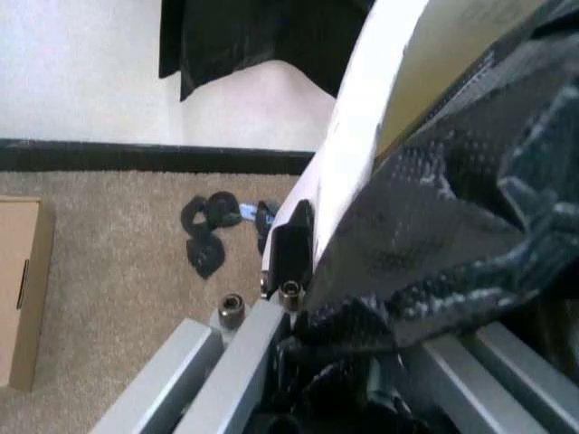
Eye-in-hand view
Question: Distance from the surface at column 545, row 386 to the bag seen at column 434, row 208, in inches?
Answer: 1.5 inches

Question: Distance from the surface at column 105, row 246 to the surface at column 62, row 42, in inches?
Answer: 8.9 inches

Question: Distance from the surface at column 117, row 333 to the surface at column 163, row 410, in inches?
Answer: 17.2 inches

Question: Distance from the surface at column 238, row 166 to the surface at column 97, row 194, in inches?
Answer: 9.9 inches

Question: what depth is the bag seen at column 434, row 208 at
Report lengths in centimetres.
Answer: 5.6 centimetres

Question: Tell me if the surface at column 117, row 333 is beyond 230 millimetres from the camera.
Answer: yes

